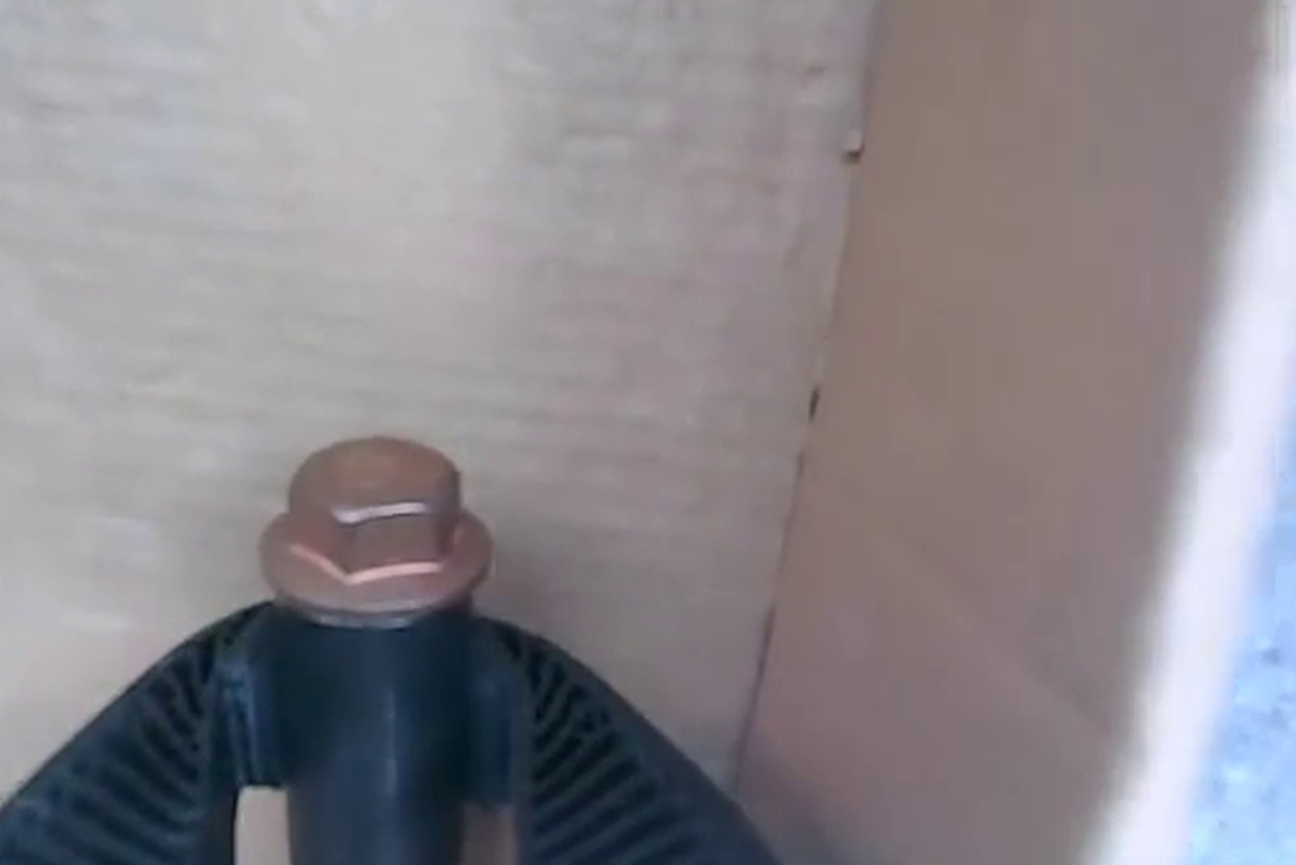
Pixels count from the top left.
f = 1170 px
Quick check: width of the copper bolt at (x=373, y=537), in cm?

I'd put it at 2.0cm.

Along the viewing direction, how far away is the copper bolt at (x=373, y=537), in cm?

Depth: 10.4cm.

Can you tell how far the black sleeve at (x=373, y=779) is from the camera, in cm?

Somewhere near 11.0cm.

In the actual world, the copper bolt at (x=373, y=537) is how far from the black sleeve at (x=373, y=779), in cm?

Around 2.4cm.

